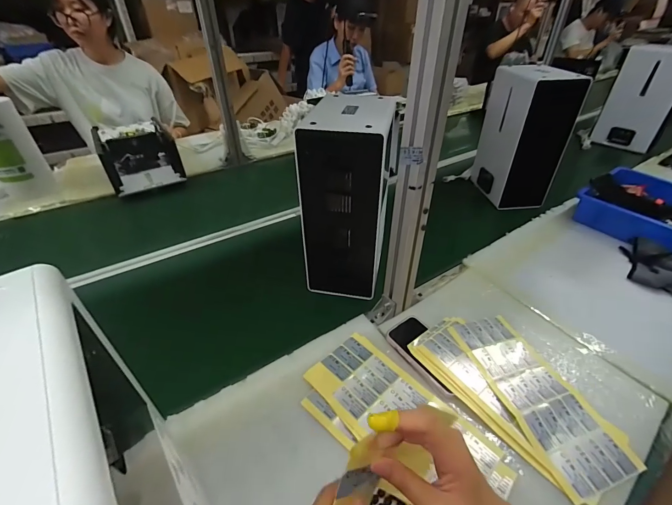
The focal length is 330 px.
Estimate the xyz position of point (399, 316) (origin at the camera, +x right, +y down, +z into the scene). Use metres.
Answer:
(0.123, 0.122, 0.627)

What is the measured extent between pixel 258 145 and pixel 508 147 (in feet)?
3.006

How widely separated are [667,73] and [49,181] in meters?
2.135

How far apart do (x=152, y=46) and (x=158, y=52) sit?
0.051 meters

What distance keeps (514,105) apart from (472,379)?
0.727m

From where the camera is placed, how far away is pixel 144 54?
208.2 centimetres

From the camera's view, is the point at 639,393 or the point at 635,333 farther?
the point at 635,333

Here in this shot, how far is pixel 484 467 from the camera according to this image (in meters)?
0.426

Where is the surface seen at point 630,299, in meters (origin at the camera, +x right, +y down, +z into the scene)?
(0.684, 0.108, 0.747)

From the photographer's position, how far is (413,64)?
399 mm

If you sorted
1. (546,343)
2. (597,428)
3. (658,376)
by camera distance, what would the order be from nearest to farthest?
(597,428), (546,343), (658,376)

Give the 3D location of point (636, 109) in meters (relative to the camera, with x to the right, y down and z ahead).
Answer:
(1.157, -0.551, 1.238)

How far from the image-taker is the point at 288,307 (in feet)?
2.248

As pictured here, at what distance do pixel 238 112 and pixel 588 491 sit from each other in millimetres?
2537

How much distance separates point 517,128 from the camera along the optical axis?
851 millimetres

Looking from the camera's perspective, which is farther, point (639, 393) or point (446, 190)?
point (446, 190)

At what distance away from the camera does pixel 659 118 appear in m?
1.176

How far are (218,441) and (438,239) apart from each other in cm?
97.9

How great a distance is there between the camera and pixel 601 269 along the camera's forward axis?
0.834 m

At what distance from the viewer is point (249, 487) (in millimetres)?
423

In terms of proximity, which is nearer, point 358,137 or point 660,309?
point 358,137

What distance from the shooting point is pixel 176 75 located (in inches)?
82.92

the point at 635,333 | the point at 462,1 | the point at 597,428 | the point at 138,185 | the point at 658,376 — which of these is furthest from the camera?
the point at 138,185
